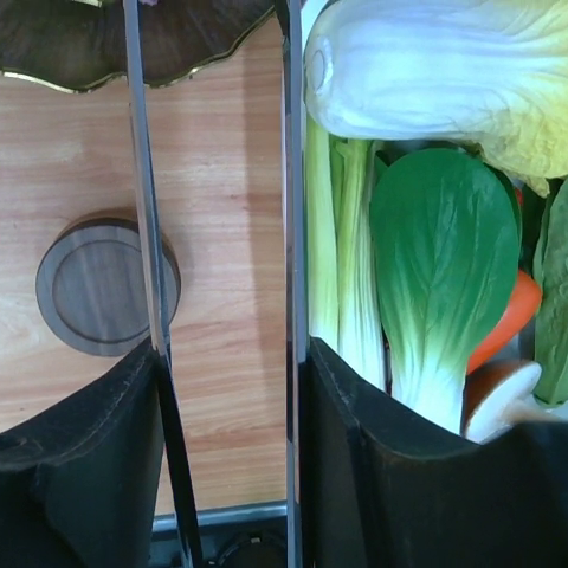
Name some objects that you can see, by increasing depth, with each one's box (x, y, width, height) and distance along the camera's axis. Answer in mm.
1. large green leaf: [369, 149, 150, 282], 285 mm
2. dark round lid: [37, 218, 144, 138], 324 mm
3. green celery stalk: [305, 116, 33, 234], 339 mm
4. green celery stalk: [336, 140, 50, 250], 349 mm
5. red tomato: [467, 271, 75, 103], 352 mm
6. brown mushroom: [463, 360, 94, 84], 373 mm

